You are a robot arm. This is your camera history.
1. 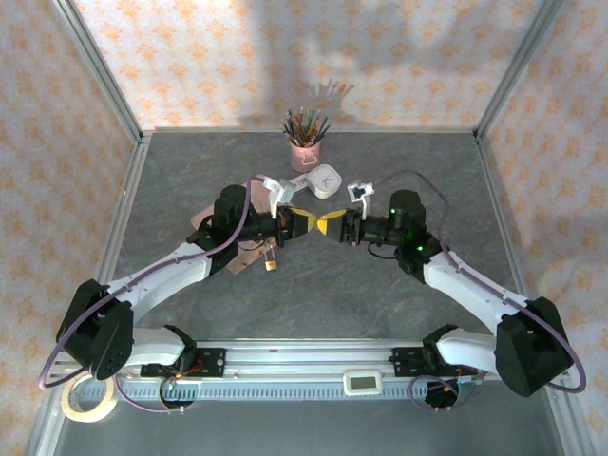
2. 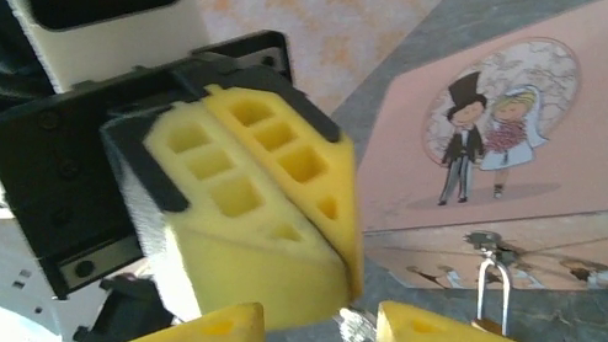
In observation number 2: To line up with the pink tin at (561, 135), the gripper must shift right.
